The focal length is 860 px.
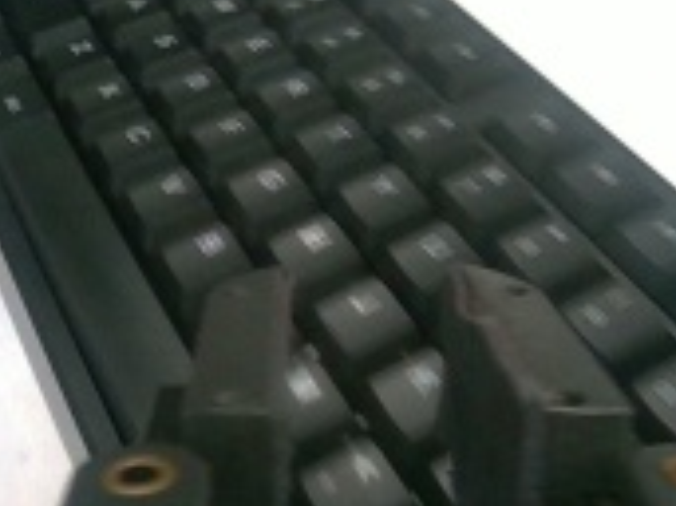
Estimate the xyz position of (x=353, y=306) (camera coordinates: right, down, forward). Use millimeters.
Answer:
(3, 10, 159)

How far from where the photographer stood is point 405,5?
0.22 metres

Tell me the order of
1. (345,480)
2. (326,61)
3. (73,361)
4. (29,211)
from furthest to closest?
(326,61), (29,211), (73,361), (345,480)

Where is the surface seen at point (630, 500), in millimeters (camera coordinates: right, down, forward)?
(24, 20, 70)

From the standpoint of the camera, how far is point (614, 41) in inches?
9.68

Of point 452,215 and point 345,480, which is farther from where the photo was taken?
point 452,215

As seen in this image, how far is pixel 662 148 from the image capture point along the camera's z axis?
218 millimetres

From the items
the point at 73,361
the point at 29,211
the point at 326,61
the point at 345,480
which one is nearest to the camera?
the point at 345,480

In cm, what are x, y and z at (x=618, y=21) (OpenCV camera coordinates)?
(7.9, -6.5, 25.1)

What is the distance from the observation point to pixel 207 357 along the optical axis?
0.274 ft

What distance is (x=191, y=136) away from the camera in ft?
0.63

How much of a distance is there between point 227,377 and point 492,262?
3.91 inches

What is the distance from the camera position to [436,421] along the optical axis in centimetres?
14.4

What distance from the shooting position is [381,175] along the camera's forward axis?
7.12 inches

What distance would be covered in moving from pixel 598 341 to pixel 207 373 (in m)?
0.09

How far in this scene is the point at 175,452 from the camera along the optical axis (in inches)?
2.82

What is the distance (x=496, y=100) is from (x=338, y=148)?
1.59 inches

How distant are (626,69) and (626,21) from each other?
0.02 meters

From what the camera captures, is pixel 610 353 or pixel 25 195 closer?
pixel 610 353

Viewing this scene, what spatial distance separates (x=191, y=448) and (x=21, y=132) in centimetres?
14.3

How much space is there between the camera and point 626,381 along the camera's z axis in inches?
5.84

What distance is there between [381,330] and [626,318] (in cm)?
4.4
